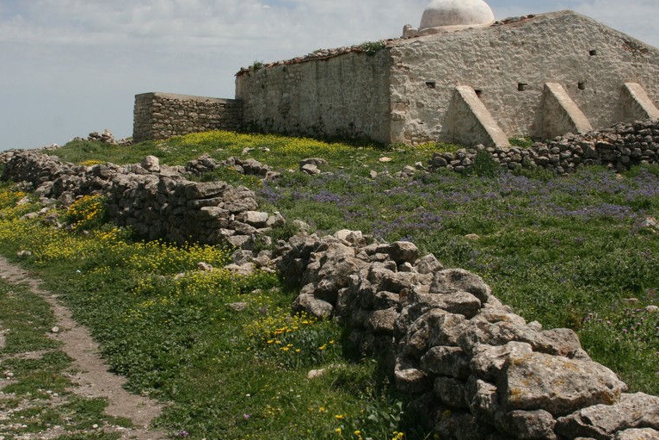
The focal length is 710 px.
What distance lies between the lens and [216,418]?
22.2 feet

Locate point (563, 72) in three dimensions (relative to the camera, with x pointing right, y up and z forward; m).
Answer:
(8.18, 5.16, 24.97)

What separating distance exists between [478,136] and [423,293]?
1627cm

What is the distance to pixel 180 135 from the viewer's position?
1163 inches

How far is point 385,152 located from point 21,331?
14055 millimetres

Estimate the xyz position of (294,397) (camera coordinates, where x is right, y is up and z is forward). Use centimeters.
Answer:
(-33, -168, 680)

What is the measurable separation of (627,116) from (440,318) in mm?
21917

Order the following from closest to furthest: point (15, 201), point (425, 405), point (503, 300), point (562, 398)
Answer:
1. point (562, 398)
2. point (425, 405)
3. point (503, 300)
4. point (15, 201)

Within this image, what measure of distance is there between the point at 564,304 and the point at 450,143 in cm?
1598

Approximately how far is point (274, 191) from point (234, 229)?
3058 mm

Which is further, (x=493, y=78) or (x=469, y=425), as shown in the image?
(x=493, y=78)

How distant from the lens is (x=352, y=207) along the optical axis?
1443 cm

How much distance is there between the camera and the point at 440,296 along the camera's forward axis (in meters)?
6.71

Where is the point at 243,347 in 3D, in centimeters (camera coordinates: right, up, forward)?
(-101, -148, 837)

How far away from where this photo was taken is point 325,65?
26.1 m

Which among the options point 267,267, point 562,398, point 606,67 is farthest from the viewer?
point 606,67

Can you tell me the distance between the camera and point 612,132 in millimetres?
18786

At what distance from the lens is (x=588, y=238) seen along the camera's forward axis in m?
10.8

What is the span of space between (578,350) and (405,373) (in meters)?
1.42

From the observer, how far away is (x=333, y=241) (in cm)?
1036

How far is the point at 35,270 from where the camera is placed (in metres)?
13.9

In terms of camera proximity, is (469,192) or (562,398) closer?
(562,398)

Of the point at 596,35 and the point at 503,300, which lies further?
the point at 596,35
